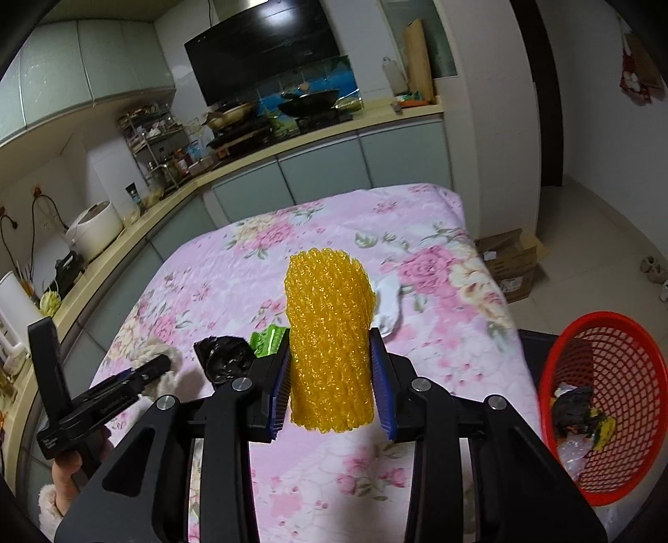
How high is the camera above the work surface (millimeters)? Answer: The camera is at 195 mm.
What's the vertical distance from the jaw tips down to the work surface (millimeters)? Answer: The drop is 90 mm.
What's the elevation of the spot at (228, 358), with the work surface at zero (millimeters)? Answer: Its height is 53 mm.
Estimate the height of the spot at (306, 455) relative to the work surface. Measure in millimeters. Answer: It's 0 mm up.
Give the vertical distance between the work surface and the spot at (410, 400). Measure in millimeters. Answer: Its height is 114 mm.
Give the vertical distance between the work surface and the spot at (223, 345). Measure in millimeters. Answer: It's 59 mm up.
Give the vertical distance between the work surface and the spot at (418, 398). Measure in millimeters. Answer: Its height is 116 mm.
